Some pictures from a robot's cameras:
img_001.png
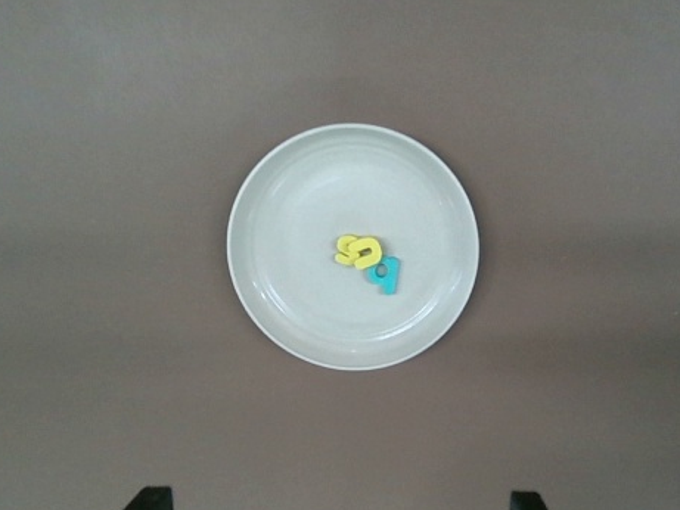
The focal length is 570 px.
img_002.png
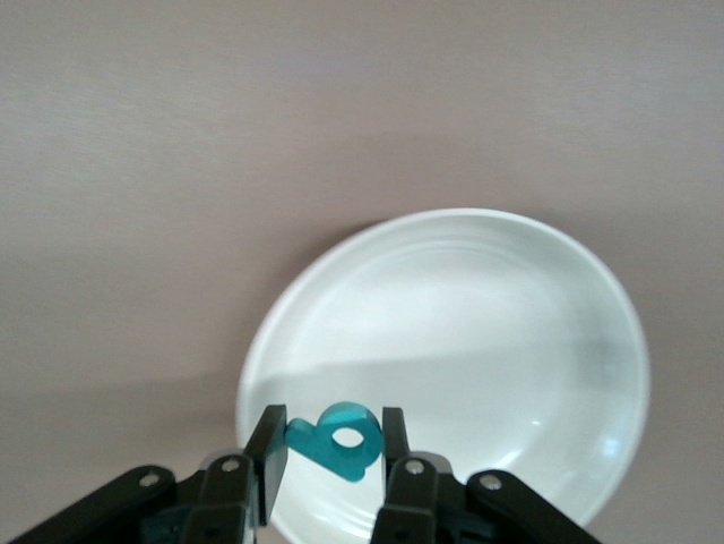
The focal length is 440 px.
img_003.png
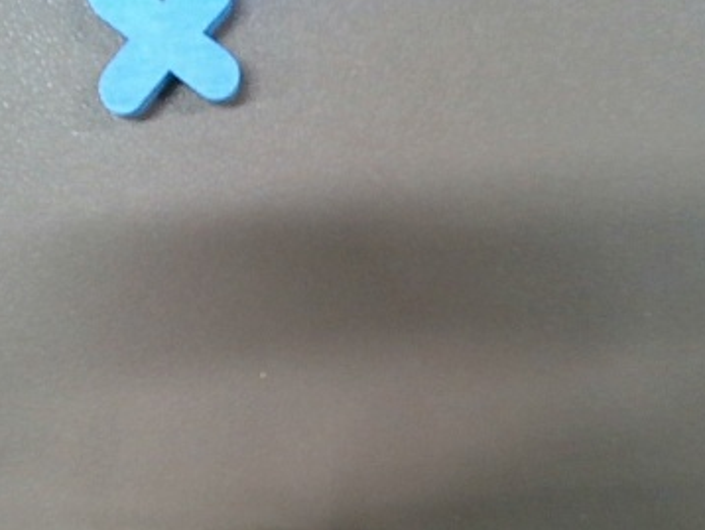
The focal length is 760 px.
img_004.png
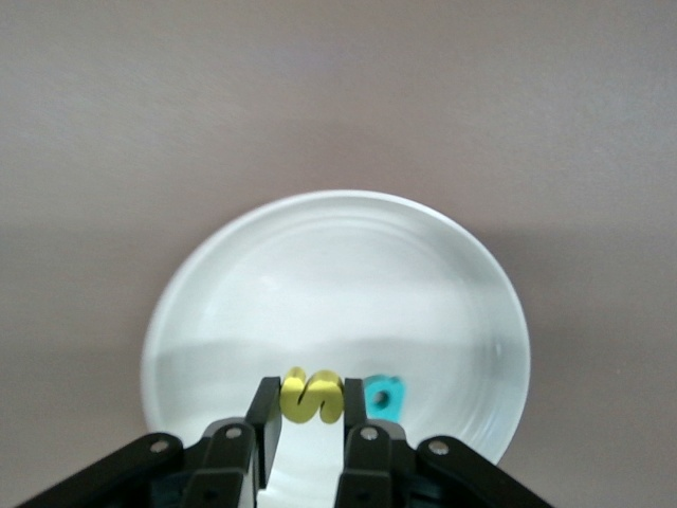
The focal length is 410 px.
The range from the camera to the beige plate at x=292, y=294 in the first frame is 48.6 cm.
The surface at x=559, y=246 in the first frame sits 45.5 cm from the camera.
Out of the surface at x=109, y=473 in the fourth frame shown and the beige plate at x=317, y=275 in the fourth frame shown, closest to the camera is the surface at x=109, y=473 in the fourth frame shown.
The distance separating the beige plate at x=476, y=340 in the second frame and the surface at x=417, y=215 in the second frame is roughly 7.5 cm.
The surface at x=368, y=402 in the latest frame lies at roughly 22.8 cm from the camera.
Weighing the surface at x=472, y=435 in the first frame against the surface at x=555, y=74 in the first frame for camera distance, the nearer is the surface at x=555, y=74 in the first frame.
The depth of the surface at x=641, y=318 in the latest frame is 24.3 cm.
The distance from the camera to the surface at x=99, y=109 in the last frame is 20.3 cm.
